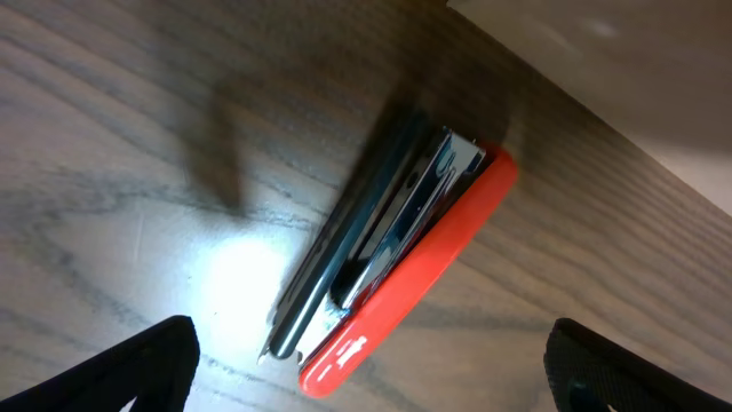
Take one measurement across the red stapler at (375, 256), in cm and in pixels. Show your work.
True span ~ 8.8 cm
Opposite edges: (299, 355), (466, 140)
Apparent span = sqrt((466 - 299)**2 + (355 - 140)**2) = 272 px
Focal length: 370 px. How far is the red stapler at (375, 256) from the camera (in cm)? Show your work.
Distance from the camera = focal length * true span / apparent span = 370 * 8.8 / 272 = 12.0 cm
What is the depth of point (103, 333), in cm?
13.3
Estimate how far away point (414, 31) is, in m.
0.108
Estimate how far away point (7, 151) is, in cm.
10.6
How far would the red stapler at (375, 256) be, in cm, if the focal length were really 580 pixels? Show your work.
Distance from the camera = focal length * true span / apparent span = 580 * 8.8 / 272 = 18.8 cm
